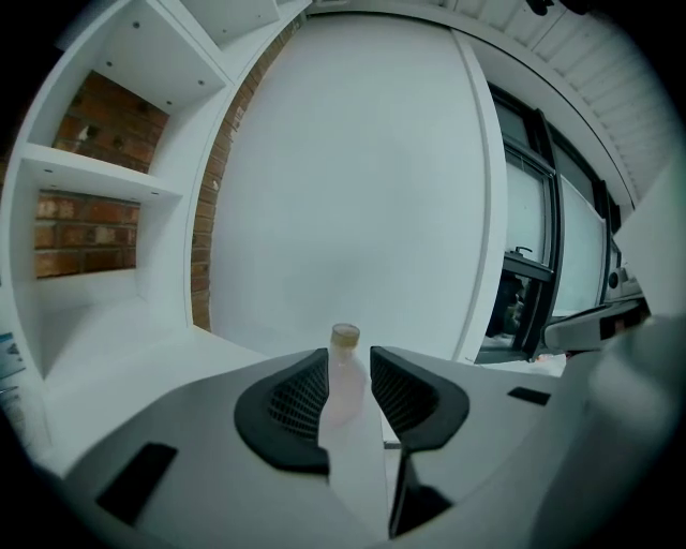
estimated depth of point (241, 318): 57 cm
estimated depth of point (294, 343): 56 cm
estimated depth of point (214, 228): 54 cm
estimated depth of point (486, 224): 46 cm
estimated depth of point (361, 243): 50 cm
